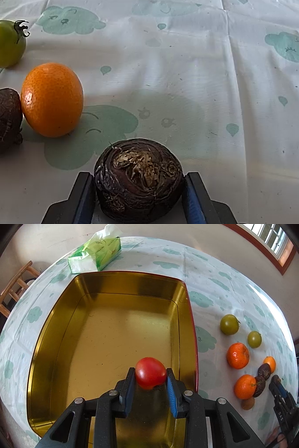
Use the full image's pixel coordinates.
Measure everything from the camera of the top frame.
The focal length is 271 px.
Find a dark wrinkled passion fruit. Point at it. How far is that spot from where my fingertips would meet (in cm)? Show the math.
Where the fingertips would meet: pixel (139, 186), depth ~ 12.9 cm
Dark wrinkled passion fruit: pixel (138, 180), depth ~ 10.5 cm
Forward = object depth - fingertip depth = 10.5 - 12.9 = -2.4 cm
Right of the fingertips ~ 0.0 cm
Down from the fingertips ~ -0.9 cm
Straight-line distance = sqrt(forward**2 + right**2 + down**2) = sqrt((-2.4)**2 + 0.0**2 + (-0.9)**2) = 2.6 cm
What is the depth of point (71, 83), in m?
0.135
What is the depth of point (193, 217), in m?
0.098
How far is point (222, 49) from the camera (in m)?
0.196
